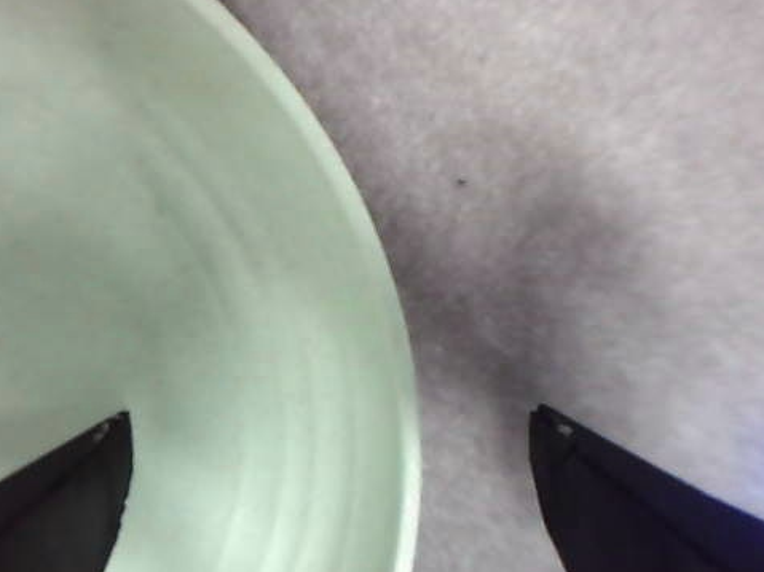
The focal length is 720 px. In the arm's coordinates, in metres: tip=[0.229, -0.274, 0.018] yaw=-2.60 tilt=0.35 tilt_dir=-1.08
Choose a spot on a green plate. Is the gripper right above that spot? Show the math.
Green plate: pixel (88, 214)
Where the gripper would land: (332, 434)
Gap right in the image ~ -0.045 m
Gap up in the image ~ 0.041 m
Image right, in the arm's axes = (cos(yaw), sin(yaw)) = (cos(-2.60), sin(-2.60)) = (-0.857, -0.516)
Image up, in the arm's axes = (-sin(yaw), cos(yaw)) = (0.516, -0.857)
Move = gap right * image right + gap up * image up = -0.045 * (-0.857, -0.516) + 0.041 * (0.516, -0.857) = (0.060, -0.012) m
Goal = tip + move = (0.229, -0.274) + (0.060, -0.012) = (0.289, -0.286) m
Distance to move = sqrt(0.060**2 + (-0.012)**2) = 0.061 m
Lined up (within 0.02 m)? 0.061 >= 0.02, so no
